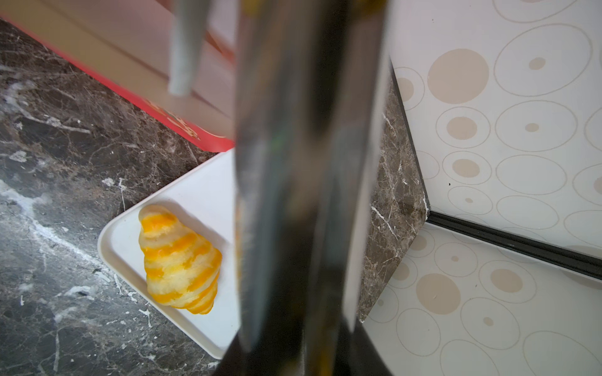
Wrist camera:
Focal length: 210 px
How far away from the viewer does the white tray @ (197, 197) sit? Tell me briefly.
27.8 cm or so.
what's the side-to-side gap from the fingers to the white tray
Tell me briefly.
From here, 13.7 cm left.
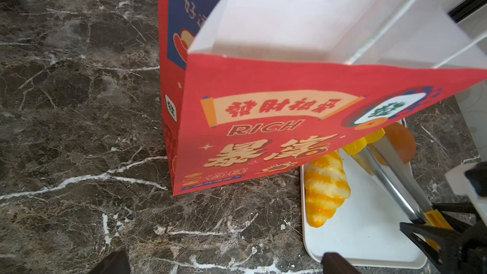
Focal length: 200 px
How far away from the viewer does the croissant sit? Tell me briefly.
33.0 cm or so.
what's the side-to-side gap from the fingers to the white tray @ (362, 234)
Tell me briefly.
From here, 25.9 cm right.
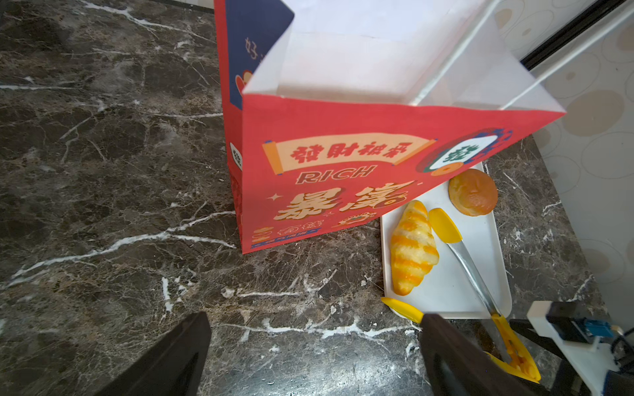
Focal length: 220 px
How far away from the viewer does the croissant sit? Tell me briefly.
34.4 cm or so.
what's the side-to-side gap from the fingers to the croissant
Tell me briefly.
From here, 15.6 cm right.
